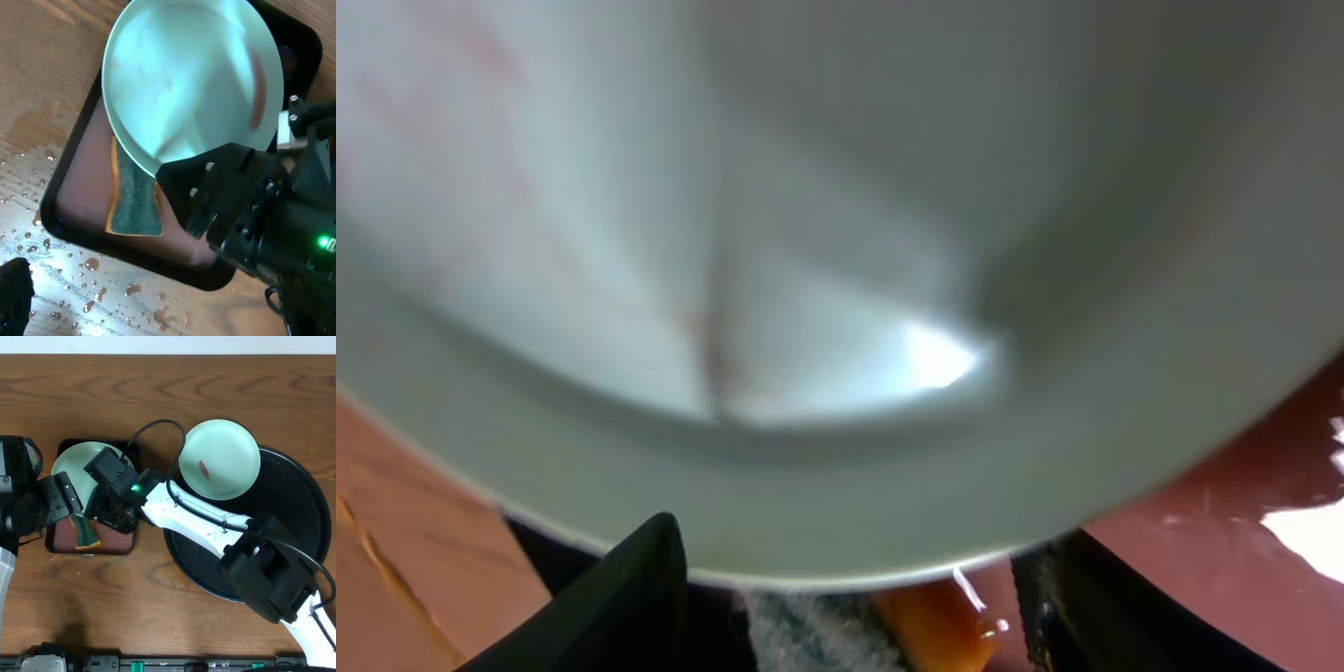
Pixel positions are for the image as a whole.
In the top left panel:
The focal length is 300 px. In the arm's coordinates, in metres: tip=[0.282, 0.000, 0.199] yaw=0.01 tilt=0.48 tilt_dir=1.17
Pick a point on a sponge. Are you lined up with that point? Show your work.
Sponge: at (133, 202)
Going straight down, the gripper lands at: (111, 198)
Gap right in the picture ~ 0.020 m
Gap up in the picture ~ -0.001 m
Picture right, in the arm's axes = (cos(yaw), sin(yaw)) = (cos(0.01), sin(0.01)) = (1.000, 0.010)
Picture up, in the arm's axes = (-sin(yaw), cos(yaw)) = (-0.010, 1.000)
Move = gap right * picture right + gap up * picture up = 0.020 * (1.000, 0.010) + (-0.001) * (-0.010, 1.000) = (0.020, -0.001) m
Goal = tip + move = (0.282, 0.000) + (0.020, -0.001) = (0.302, -0.001) m
Length of the move = sqrt(0.020**2 + (-0.001)**2) = 0.02002 m
Lined up (within 0.02 m)? 0.02002 >= 0.02, so no
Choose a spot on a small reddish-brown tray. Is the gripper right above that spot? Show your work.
Small reddish-brown tray: at (84, 187)
Going straight down, the gripper lands at: (111, 198)
Gap right in the picture ~ -0.026 m
Gap up in the picture ~ 0.012 m
Picture right, in the arm's axes = (cos(yaw), sin(yaw)) = (cos(0.01), sin(0.01)) = (1.000, 0.010)
Picture up, in the arm's axes = (-sin(yaw), cos(yaw)) = (-0.010, 1.000)
Move = gap right * picture right + gap up * picture up = -0.026 * (1.000, 0.010) + 0.012 * (-0.010, 1.000) = (-0.026, 0.012) m
Goal = tip + move = (0.282, 0.000) + (-0.026, 0.012) = (0.256, 0.012) m
Length of the move = sqrt((-0.026)**2 + 0.012**2) = 0.029 m
Lined up (within 0.02 m)? 0.029 >= 0.02, so no
